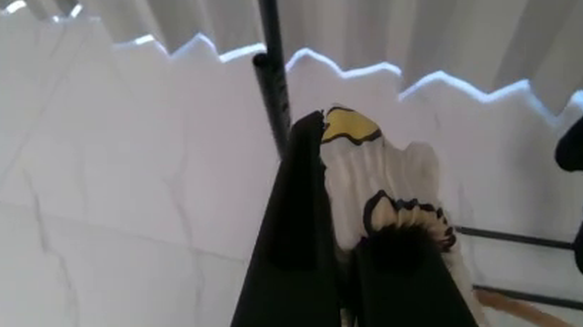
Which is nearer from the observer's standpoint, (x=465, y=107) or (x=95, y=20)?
(x=465, y=107)

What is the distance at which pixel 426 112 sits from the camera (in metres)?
1.353

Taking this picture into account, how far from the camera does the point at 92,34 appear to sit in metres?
1.565

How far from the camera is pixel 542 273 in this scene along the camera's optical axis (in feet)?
3.761

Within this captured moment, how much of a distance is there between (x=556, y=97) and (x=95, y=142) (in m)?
1.358

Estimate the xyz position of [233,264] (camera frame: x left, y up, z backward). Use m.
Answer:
(0.150, -0.261, -1.215)

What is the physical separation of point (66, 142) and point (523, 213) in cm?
131.9

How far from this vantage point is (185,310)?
1.180 meters

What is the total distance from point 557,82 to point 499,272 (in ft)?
1.841

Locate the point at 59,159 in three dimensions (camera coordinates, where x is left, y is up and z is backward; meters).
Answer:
(0.699, 0.013, -1.383)

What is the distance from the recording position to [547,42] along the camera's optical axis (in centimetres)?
122.3

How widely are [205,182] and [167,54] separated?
0.479m

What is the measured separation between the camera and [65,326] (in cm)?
117.7

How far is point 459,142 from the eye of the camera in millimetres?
1308

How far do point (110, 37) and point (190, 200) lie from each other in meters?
0.680

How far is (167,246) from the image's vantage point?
1.252 metres

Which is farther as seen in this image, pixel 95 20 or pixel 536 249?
pixel 95 20

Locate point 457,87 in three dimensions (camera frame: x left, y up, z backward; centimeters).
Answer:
(-49.6, 22.7, -137.8)

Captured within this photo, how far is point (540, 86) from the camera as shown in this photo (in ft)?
4.360

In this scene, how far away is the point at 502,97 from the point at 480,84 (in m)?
0.071

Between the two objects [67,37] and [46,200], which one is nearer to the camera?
[46,200]
